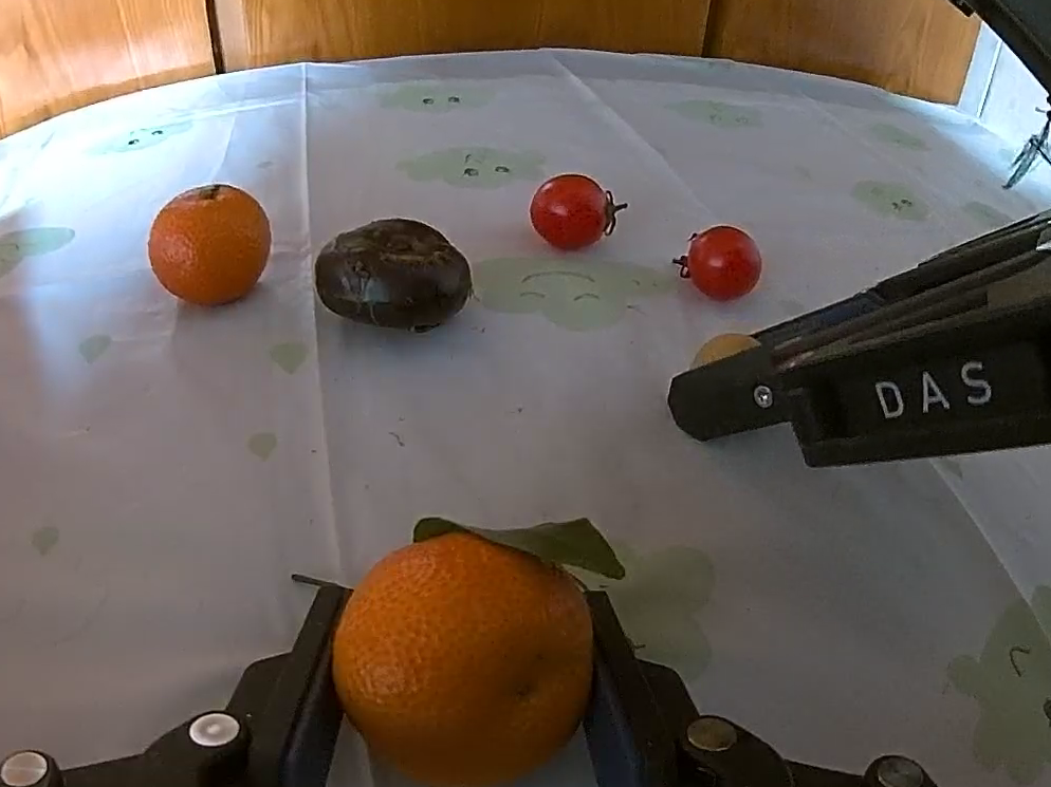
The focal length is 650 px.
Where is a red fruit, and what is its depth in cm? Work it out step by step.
Pixel: (572, 208)
Opposite edges: (539, 188), (603, 235)
Apparent size = sqrt((603 - 539)^2 + (235 - 188)^2) = 79 px
Physical size: about 2.8 cm
Distance from the camera = focal length * physical size / apparent size = 650 * 2.8 / 79 = 23.0 cm
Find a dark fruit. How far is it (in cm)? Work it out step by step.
Pixel: (397, 275)
Opposite edges: (316, 264), (470, 281)
Apparent size = sqrt((470 - 316)^2 + (281 - 264)^2) = 155 px
Physical size: about 4.4 cm
Distance from the camera = focal length * physical size / apparent size = 650 * 4.4 / 155 = 18.5 cm
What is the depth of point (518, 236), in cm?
22.8
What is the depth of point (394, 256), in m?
0.171
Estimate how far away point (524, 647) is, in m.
0.086
